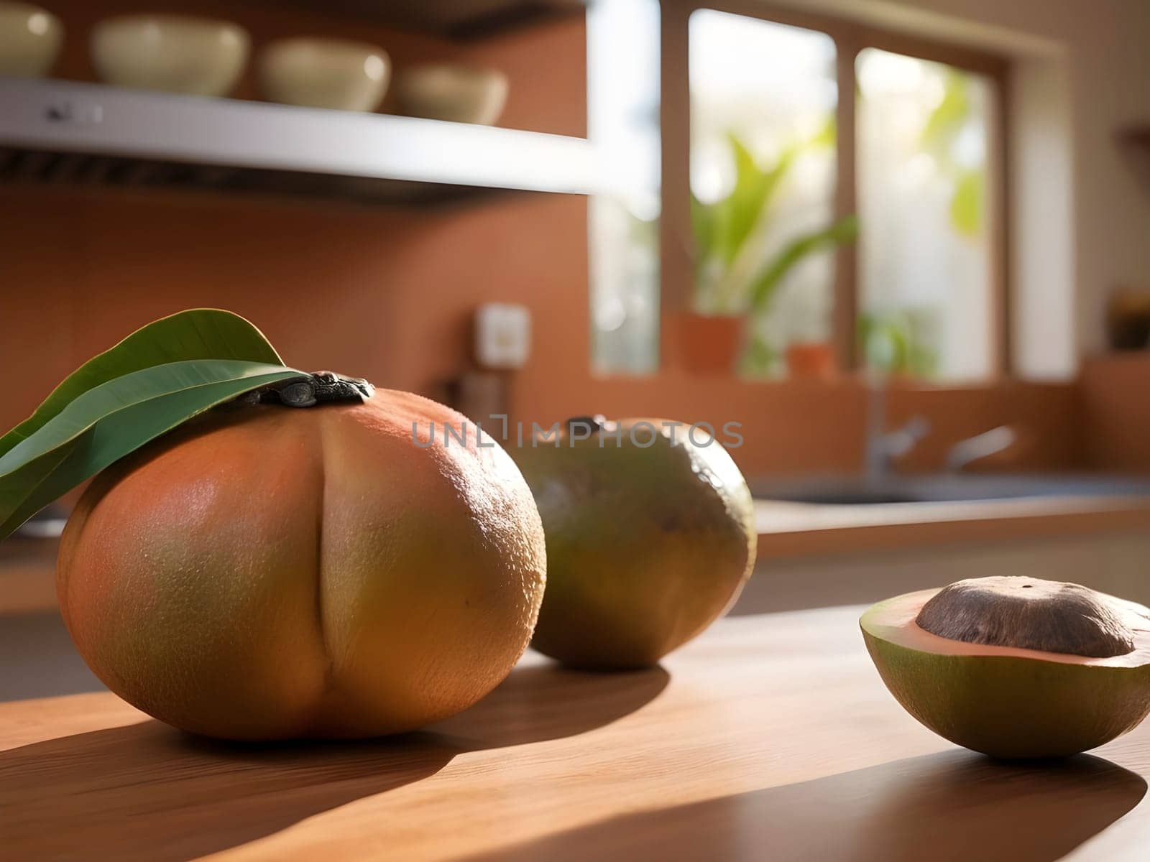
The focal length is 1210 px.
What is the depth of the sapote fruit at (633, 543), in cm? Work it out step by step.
Opposite edges: (636, 418), (636, 670)
Real size ≈ 12.1 cm
Size in the image = 670 − 418 = 252 px
Depth = focal length × real size ÷ size in the image = 1210 × 12.1 ÷ 252 = 58.1 cm
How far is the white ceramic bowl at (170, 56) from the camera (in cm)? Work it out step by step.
Opposite edges: (90, 46), (247, 62)
Real size ≈ 22.6 cm
Size in the image = √((247 − 90)² + (62 − 46)²) = 158 px
Depth = focal length × real size ÷ size in the image = 1210 × 22.6 ÷ 158 = 173.1 cm
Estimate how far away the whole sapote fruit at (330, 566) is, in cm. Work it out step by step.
Opposite edges: (57, 563), (545, 563)
Real size ≈ 16.7 cm
Size in the image = 545 − 57 = 488 px
Depth = focal length × real size ÷ size in the image = 1210 × 16.7 ÷ 488 = 41.4 cm
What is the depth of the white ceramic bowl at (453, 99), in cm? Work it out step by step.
Opposite edges: (397, 87), (506, 100)
Real size ≈ 18.3 cm
Size in the image = √((506 − 397)² + (100 − 87)²) = 110 px
Depth = focal length × real size ÷ size in the image = 1210 × 18.3 ÷ 110 = 201.3 cm
